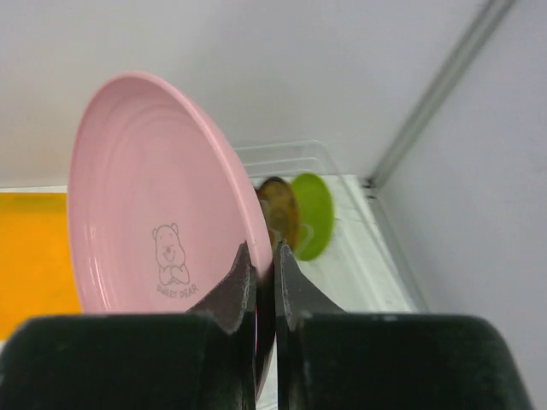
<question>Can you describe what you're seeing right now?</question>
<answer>My dark gripper is holding a pink plate with a small bear drawing on it, with a clear rack holding a brown and a green round item behind it.</answer>
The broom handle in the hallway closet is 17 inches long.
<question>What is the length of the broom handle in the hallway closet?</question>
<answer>17 inches</answer>
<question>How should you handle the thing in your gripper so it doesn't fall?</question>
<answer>Keep a firm, steady grip on its rim.</answer>
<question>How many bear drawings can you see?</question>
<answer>I can see one bear drawing.</answer>
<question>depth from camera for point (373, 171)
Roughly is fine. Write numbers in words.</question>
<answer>Seventy-seven centimetres</answer>
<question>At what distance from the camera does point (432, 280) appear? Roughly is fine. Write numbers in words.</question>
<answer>Sixty-three centimetres</answer>
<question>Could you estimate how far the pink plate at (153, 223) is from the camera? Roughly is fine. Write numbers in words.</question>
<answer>Twenty-one centimetres</answer>
